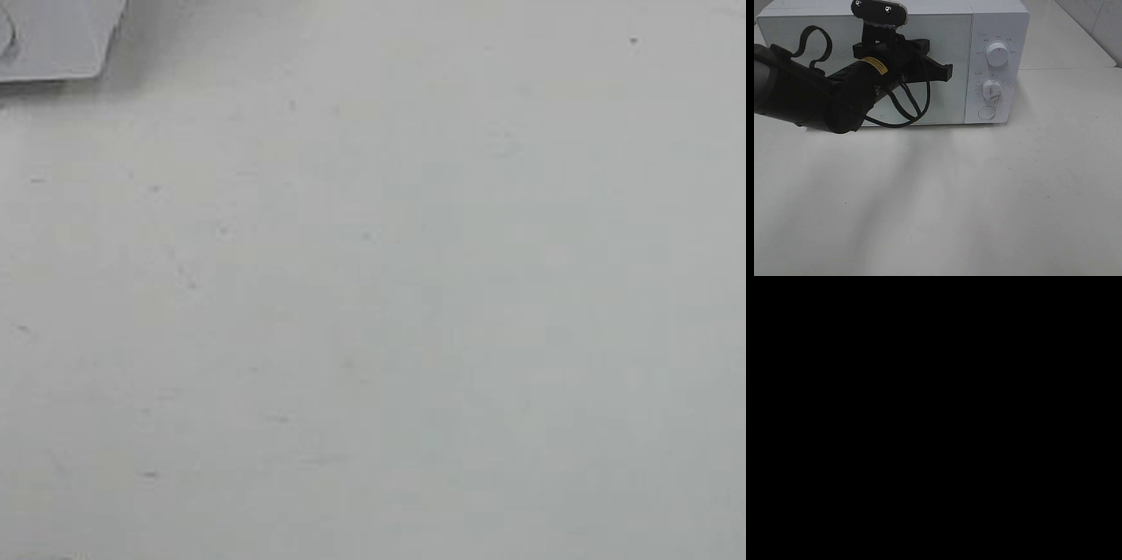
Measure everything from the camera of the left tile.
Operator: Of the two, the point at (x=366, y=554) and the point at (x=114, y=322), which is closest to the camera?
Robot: the point at (x=366, y=554)
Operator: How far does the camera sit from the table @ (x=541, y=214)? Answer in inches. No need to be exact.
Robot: 19 inches
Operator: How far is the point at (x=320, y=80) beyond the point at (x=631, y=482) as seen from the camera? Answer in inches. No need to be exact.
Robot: 6 inches
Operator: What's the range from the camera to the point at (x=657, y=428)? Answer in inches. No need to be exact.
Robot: 16 inches
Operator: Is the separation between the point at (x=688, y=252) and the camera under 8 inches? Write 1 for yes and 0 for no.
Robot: 0
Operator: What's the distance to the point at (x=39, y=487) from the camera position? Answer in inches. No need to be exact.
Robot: 16 inches
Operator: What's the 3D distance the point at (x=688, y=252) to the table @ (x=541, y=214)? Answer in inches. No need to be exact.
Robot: 2 inches
